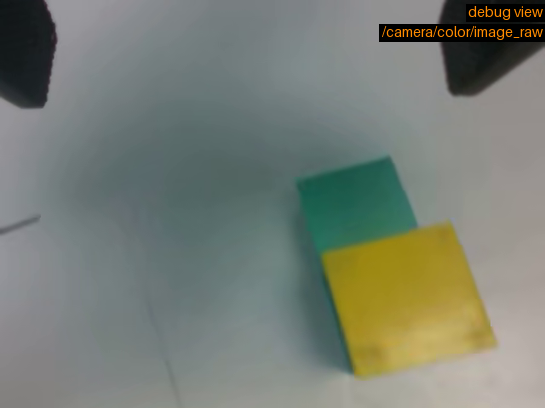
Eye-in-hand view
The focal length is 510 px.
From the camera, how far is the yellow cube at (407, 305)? 174 millimetres
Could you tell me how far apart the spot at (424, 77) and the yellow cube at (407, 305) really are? 117 millimetres
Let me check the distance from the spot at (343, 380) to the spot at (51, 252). 149 millimetres
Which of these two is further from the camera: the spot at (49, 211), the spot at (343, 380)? The spot at (49, 211)
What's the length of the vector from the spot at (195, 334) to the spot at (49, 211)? 97 millimetres
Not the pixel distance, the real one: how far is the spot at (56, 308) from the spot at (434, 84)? 204 millimetres
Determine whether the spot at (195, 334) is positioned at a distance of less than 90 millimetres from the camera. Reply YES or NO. NO
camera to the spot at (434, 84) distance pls 239 millimetres
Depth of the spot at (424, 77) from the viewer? 240 millimetres
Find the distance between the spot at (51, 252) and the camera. 249 millimetres
